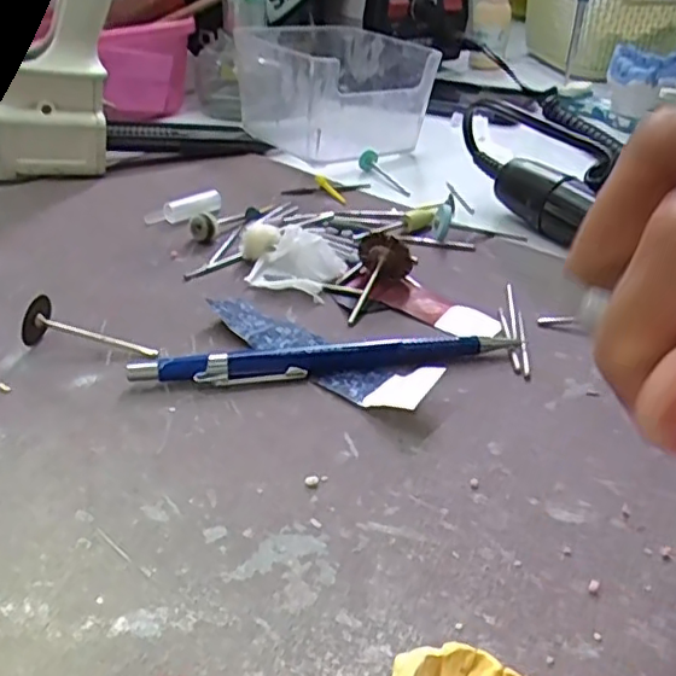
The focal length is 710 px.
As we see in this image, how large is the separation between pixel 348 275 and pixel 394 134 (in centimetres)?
17.7

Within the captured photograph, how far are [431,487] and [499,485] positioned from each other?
0.02 metres

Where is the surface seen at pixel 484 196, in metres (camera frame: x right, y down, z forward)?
(0.078, -0.076, 0.379)

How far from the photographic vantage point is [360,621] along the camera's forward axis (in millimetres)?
166

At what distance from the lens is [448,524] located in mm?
191

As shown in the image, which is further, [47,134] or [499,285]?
[47,134]

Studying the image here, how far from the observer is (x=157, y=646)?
0.521ft

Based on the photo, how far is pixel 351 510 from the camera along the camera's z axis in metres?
0.20

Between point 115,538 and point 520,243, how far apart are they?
23.2cm

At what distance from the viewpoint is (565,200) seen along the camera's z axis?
33.3 cm

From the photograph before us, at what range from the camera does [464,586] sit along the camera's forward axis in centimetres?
17.5

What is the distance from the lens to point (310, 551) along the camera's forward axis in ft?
0.60

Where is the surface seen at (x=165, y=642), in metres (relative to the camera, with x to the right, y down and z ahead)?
(-0.039, 0.069, 0.160)

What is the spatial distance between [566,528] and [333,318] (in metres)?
0.12

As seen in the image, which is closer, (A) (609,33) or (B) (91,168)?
(B) (91,168)

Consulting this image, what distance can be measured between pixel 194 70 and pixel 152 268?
266 millimetres

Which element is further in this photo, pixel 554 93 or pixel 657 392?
pixel 554 93

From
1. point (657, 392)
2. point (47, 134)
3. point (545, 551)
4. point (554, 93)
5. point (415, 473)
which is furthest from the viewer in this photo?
point (554, 93)

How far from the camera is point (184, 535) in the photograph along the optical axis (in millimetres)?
186

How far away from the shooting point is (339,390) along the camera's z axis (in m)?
0.24

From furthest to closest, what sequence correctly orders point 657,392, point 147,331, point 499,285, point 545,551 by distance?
point 499,285
point 147,331
point 545,551
point 657,392

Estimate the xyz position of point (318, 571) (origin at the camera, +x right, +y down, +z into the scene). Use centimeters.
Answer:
(-0.5, 5.8, 17.7)

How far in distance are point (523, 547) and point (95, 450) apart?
125 millimetres
